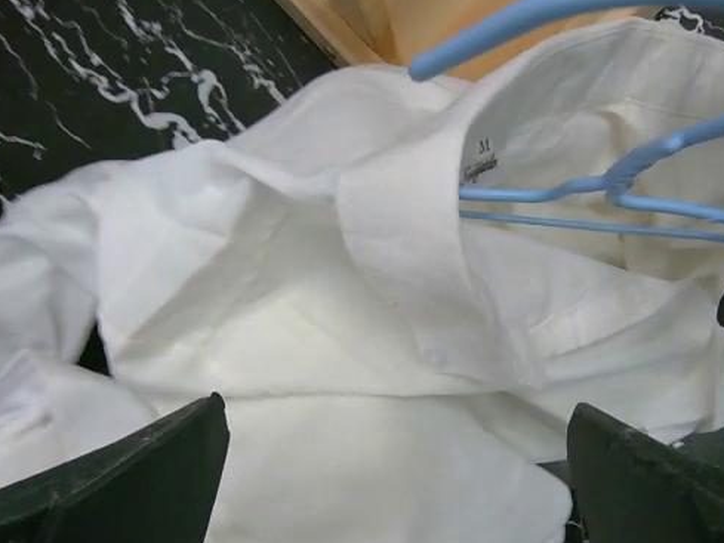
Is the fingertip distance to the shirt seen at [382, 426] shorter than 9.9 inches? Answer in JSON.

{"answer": true}

